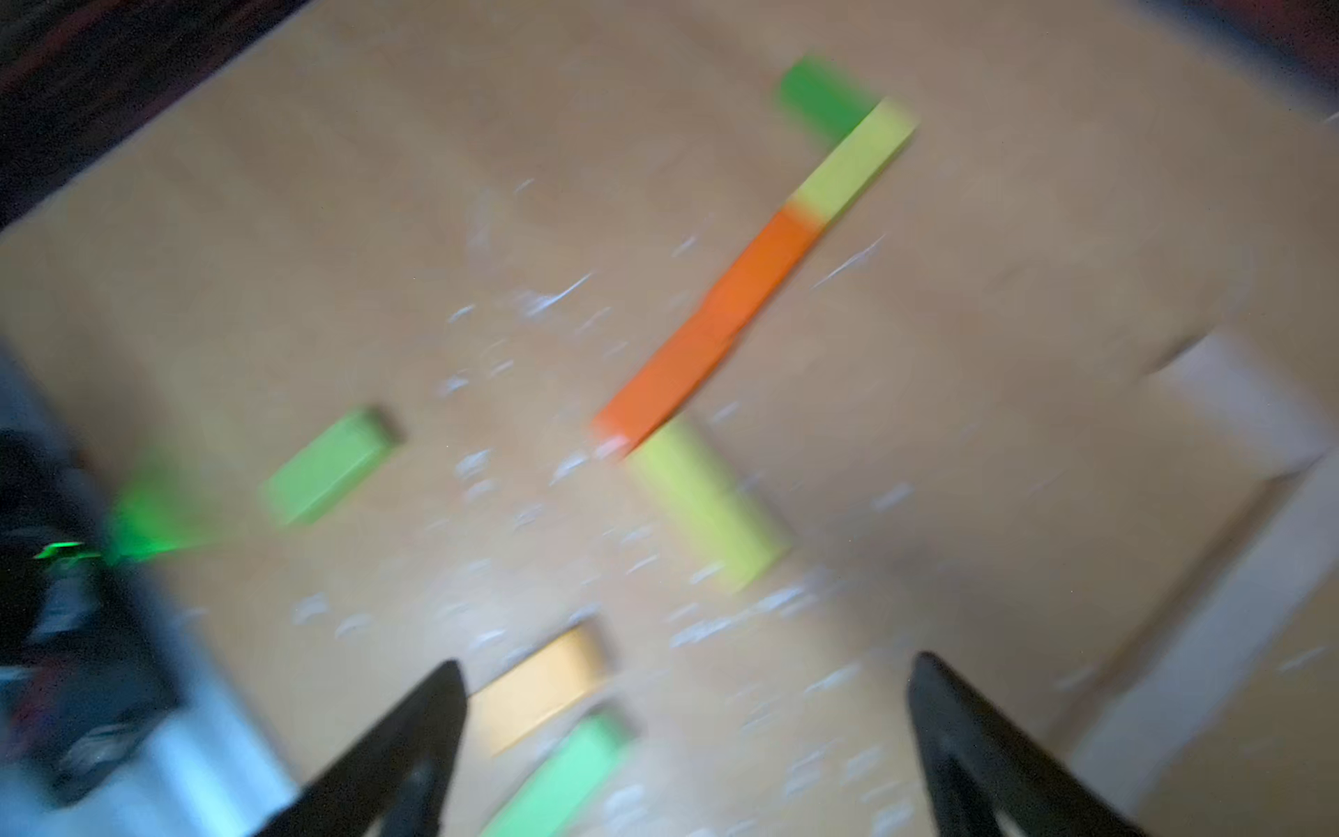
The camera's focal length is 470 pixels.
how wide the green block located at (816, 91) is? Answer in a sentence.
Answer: I'd say 3.9 cm.
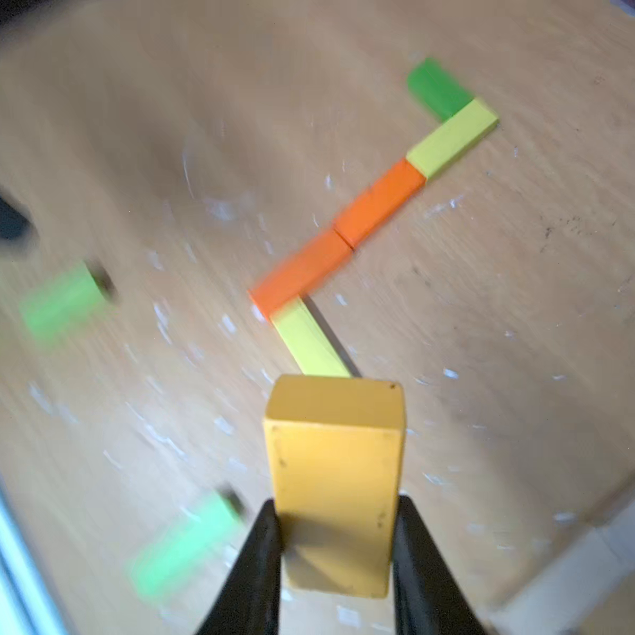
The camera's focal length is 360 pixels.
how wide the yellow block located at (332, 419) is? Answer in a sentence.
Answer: I'd say 2.9 cm.
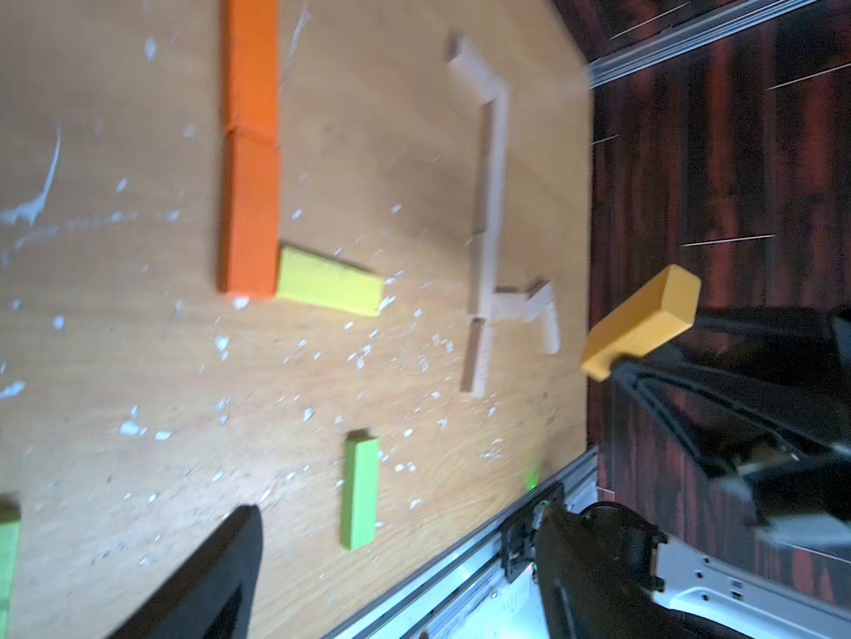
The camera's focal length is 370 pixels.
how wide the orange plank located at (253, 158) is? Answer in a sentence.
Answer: I'd say 3.2 cm.
